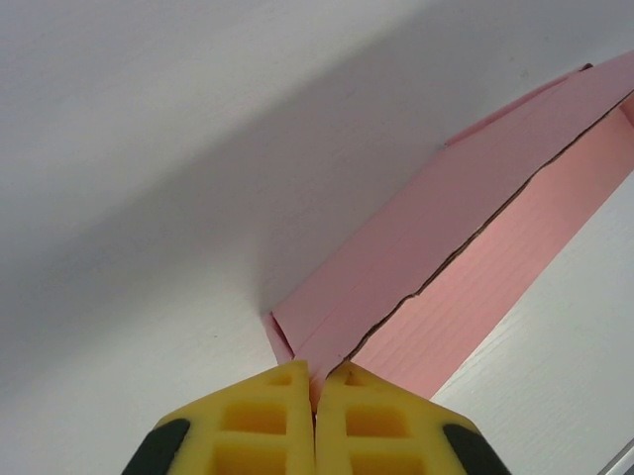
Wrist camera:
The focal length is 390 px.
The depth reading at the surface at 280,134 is 8.8 in.
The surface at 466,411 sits 9.0 in from the camera.
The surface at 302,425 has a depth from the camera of 2.5 in.
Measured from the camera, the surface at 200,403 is 2.8 in away.
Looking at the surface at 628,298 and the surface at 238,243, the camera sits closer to the surface at 238,243.
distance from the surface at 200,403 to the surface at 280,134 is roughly 7.0 in
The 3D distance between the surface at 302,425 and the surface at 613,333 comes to 10.6 in.
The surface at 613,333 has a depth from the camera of 9.8 in.
